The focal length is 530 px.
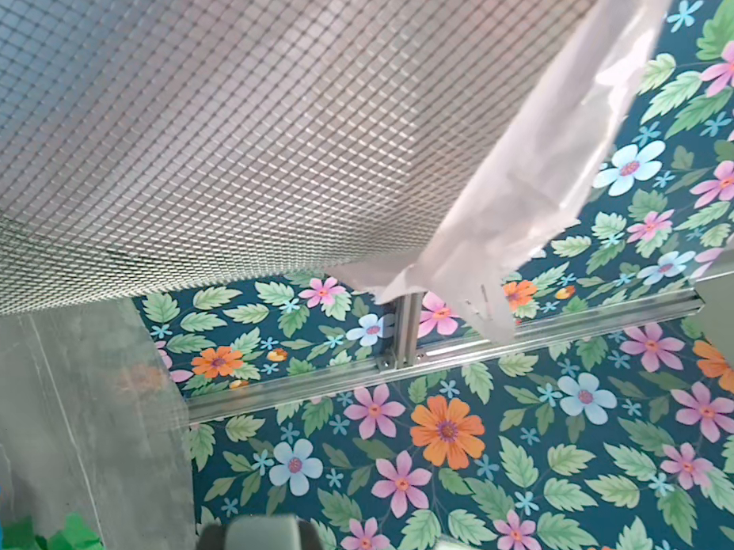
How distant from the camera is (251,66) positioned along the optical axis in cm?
13.2

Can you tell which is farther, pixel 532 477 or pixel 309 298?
pixel 532 477

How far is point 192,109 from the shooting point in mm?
137

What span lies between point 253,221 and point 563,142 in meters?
0.092

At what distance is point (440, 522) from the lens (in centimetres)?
86.6

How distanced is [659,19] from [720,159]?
2.622 ft

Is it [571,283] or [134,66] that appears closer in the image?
[134,66]

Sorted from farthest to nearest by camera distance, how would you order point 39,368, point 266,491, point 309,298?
point 266,491 → point 309,298 → point 39,368

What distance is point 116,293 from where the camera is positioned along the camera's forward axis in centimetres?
20.7

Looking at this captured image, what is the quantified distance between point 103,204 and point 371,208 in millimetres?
85

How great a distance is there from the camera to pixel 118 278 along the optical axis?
0.191 meters

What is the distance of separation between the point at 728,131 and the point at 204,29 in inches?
32.50

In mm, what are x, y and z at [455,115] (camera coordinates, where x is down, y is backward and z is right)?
(-39, -145, 22)

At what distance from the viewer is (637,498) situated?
2.965ft

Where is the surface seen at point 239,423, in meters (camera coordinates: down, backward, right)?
(0.248, -0.931, -0.234)

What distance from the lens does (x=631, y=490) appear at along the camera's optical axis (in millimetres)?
912

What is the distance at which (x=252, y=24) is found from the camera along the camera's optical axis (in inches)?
5.01

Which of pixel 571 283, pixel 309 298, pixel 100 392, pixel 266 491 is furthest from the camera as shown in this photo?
pixel 571 283

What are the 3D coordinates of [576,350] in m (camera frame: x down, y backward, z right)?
(0.124, -1.052, 0.360)

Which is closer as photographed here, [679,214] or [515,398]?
[679,214]

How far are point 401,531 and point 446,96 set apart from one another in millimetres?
824

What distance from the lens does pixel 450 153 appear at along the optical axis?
15.4cm

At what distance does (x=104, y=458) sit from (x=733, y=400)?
988 mm
